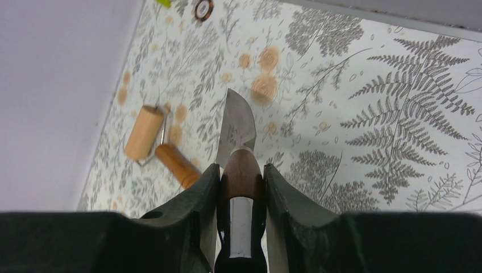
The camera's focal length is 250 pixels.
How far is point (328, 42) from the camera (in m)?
0.276
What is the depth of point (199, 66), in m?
0.394
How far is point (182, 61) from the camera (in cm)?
42.0
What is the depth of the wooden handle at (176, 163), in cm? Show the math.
True size: about 2.9 cm
Edges: (169, 170), (184, 157)
Size in pixels = sqrt((184 - 169)^2 + (170 - 157)^2) = 20 px
Depth = focal length * true size / size in pixels = 250 * 2.9 / 20 = 36.2 cm
